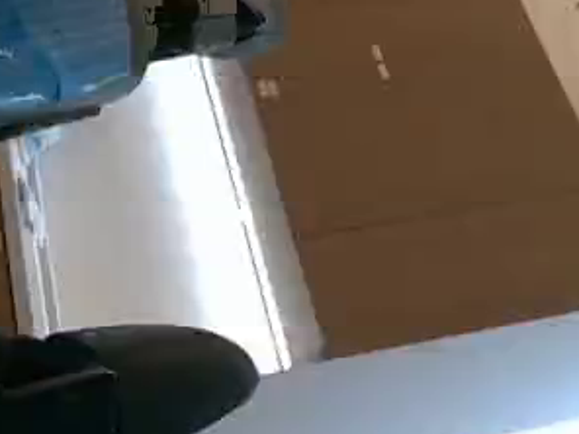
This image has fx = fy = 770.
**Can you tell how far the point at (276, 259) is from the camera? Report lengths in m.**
About 2.011 m.

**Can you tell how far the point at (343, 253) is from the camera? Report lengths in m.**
About 1.954 m.

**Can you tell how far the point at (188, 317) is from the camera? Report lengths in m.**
About 2.025 m.

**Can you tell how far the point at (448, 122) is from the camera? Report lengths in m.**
About 2.191 m.

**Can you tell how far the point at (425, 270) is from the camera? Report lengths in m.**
About 1.957 m.

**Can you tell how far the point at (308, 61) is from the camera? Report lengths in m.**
About 2.236 m.

